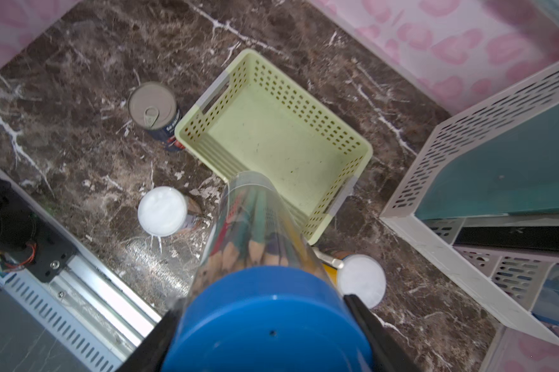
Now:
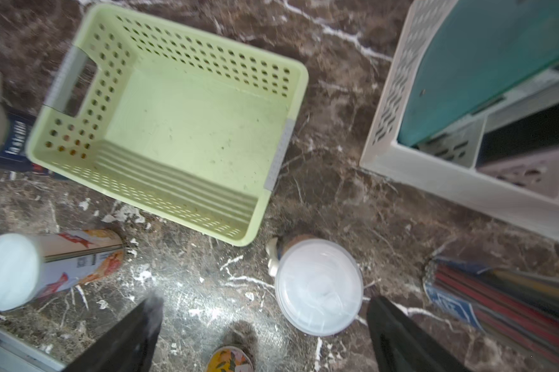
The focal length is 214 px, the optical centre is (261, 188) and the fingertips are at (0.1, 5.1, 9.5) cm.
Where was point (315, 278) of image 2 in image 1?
[361, 277]
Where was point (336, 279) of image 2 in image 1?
[373, 281]
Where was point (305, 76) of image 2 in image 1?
[370, 153]
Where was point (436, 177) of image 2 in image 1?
[427, 243]
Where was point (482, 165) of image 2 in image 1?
[456, 245]
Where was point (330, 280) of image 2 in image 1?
[369, 281]
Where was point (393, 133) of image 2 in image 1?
[413, 208]
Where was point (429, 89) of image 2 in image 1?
[442, 192]
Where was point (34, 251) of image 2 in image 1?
[184, 205]
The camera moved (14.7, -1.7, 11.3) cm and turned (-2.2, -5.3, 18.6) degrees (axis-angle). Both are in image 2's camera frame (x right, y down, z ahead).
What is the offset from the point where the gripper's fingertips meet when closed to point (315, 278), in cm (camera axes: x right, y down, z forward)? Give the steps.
Same point in image 1: (361, 277)
Lens distortion: small
Corrected for the turn = (361, 277) rotated by (2.2, 5.3, -18.6) degrees = (408, 231)
Parallax in x = 408 - 315 = 93 px
Pixels from centre = 408 - 261 = 147 px
Depth = (focal length * move right - pixels from centre * move ahead) / parallax = (214 * 14.7 - 147 * 11.3) / 93 = (3145.8 - 1661.1) / 93 = 1484.7 / 93 = 16.0 cm
Right of the camera ≈ 4.0 cm
Down from the camera ≈ 6.2 cm
From the fingertips = (right, down, depth) - fingertips = (4.0, 6.2, 16.0) - (0.1, 5.1, 9.5) = (3.9, 1.1, 6.5) cm
Would closing now pinch that exact spot? no
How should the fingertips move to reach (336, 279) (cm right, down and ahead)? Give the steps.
Same point in image 1: (373, 281)
Lens distortion: small
Corrected for the turn = (373, 281) rotated by (2.2, 5.3, -18.6) degrees = (422, 231)
Parallax in x = 422 - 336 = 86 px
Pixels from centre = 422 - 261 = 161 px
Depth = (focal length * move right - pixels from centre * move ahead) / parallax = (214 * 14.7 - 161 * 11.3) / 86 = (3145.8 - 1819.3) / 86 = 1326.5 / 86 = 15.4 cm
Right of the camera ≈ 5.4 cm
Down from the camera ≈ 6.1 cm
From the fingertips = (right, down, depth) - fingertips = (5.4, 6.1, 15.4) - (0.1, 5.1, 9.5) = (5.3, 1.0, 5.9) cm
Would closing now pinch that exact spot? no
